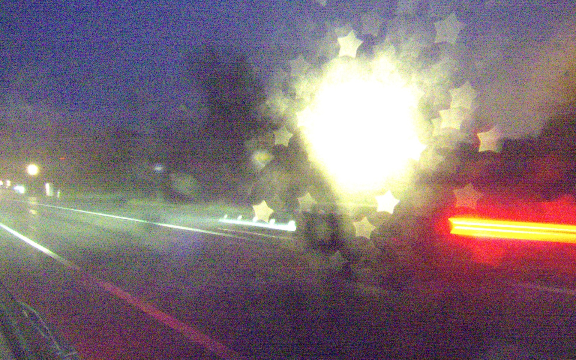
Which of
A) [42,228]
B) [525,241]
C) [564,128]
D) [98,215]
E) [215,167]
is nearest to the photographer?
[525,241]

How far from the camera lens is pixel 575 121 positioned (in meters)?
29.5

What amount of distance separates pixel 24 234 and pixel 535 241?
40.6 ft

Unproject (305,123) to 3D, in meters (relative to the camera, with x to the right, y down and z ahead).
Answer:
(3.26, -8.09, 44.74)

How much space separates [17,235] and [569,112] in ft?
147

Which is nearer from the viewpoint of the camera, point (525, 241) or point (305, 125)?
point (525, 241)

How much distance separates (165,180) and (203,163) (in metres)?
5.40

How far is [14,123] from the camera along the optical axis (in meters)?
3.01

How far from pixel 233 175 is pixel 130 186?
13545 mm

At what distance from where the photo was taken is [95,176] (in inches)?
1662

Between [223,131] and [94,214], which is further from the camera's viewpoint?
[223,131]

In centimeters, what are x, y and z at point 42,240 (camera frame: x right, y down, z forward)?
(-684, 169, 851)

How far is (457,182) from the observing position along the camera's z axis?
3.13 metres

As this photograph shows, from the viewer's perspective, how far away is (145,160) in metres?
40.2

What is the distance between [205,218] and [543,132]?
4551 cm

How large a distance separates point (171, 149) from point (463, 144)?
5780cm

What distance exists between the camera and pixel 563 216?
247 cm

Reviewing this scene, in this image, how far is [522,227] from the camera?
2.62m

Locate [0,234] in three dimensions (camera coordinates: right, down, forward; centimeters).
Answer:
(-899, 171, 951)

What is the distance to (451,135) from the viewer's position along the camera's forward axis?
203 ft

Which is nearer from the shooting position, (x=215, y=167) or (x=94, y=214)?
(x=94, y=214)

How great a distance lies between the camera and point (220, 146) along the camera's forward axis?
124ft

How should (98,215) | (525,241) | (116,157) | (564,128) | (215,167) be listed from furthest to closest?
(116,157)
(215,167)
(564,128)
(98,215)
(525,241)
